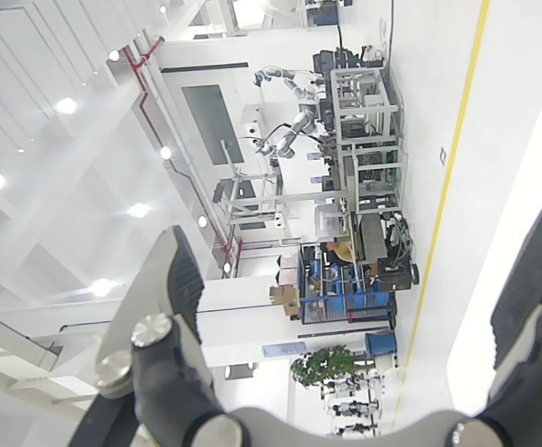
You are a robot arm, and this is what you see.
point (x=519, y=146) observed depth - 139.7 cm.
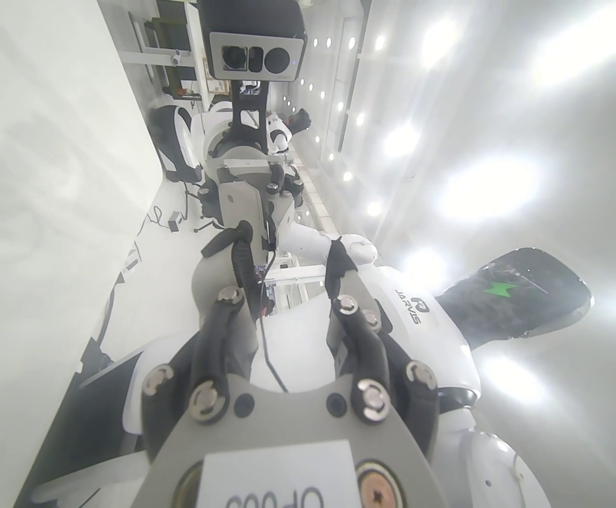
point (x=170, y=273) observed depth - 224.4 cm.
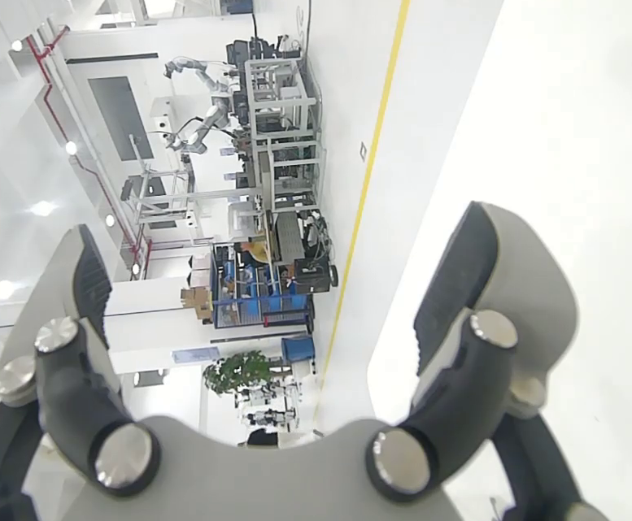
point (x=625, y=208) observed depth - 24.3 cm.
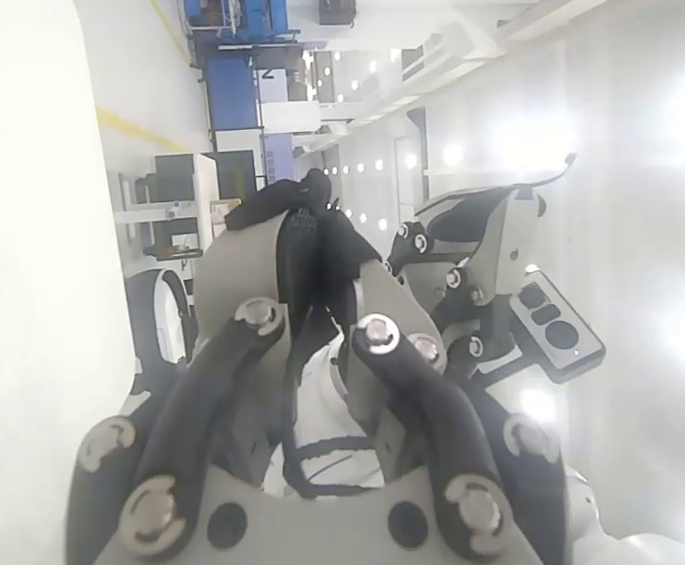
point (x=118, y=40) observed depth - 265.7 cm.
